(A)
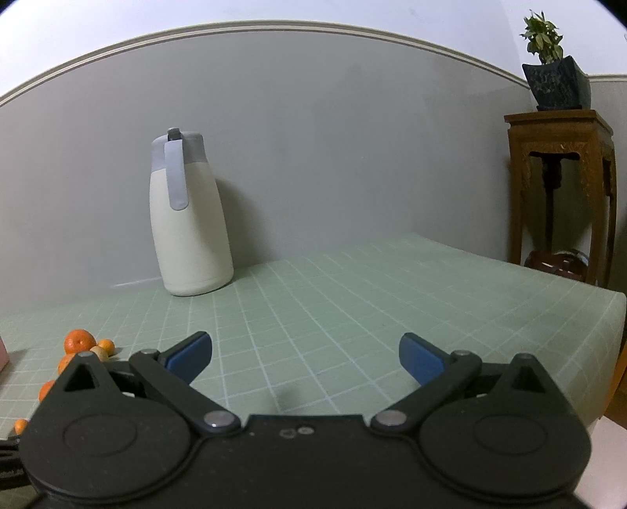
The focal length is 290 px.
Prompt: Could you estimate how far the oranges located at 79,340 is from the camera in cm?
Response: 25.7 centimetres

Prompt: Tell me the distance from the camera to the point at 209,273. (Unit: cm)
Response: 46.8 centimetres

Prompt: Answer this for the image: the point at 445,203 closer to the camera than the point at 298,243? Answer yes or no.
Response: No

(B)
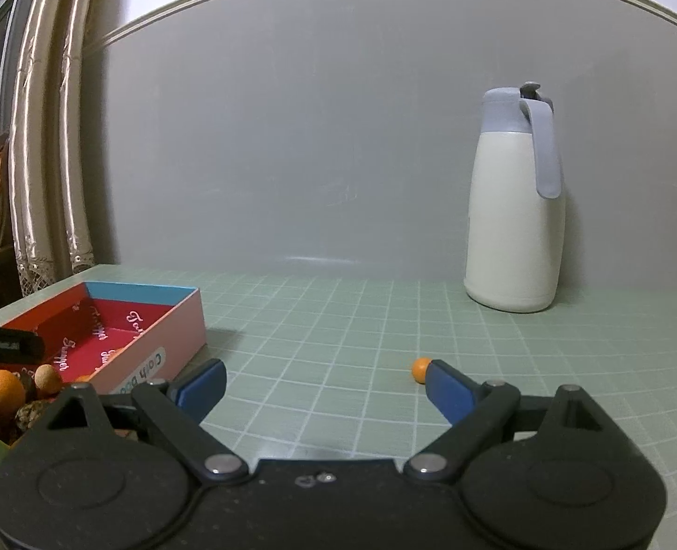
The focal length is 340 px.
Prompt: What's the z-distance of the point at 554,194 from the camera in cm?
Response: 29.8 centimetres

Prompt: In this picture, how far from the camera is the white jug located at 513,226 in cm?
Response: 36.5 centimetres

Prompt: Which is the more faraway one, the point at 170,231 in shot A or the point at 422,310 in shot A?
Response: The point at 170,231 in shot A

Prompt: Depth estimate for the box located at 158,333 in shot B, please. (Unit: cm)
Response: 24.9 centimetres

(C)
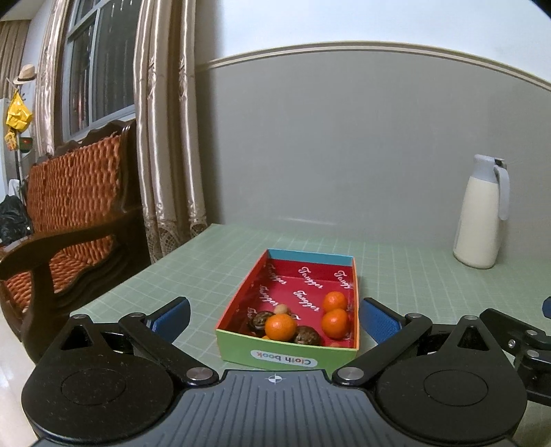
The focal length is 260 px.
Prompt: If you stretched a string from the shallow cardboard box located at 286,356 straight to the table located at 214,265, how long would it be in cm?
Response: 34.7 centimetres

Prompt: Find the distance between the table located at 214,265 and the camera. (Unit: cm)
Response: 58.4 centimetres

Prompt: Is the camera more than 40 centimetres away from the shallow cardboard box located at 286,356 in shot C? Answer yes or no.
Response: No

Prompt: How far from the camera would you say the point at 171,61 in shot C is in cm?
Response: 65.8 centimetres

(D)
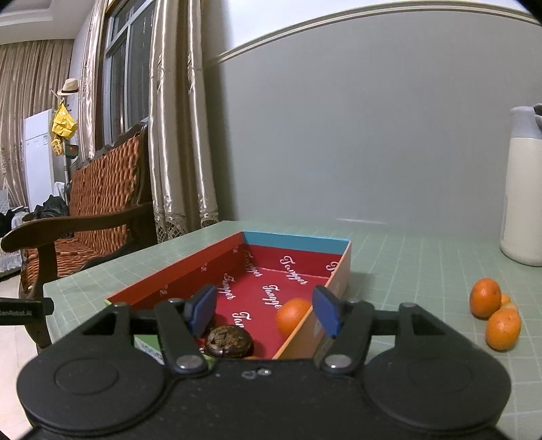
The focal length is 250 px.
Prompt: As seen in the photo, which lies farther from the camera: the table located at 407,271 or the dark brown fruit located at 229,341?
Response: The table

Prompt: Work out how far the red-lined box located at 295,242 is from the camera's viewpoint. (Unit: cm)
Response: 36.0 centimetres

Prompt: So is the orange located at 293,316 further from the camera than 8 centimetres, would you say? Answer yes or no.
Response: Yes

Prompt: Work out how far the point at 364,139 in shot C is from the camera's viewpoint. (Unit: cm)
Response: 64.2 centimetres

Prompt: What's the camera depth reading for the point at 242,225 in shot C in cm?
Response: 88.7 centimetres

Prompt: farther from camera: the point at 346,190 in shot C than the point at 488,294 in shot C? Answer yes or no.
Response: Yes

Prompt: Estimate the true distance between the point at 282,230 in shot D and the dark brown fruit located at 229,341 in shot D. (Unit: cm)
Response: 45.2 centimetres

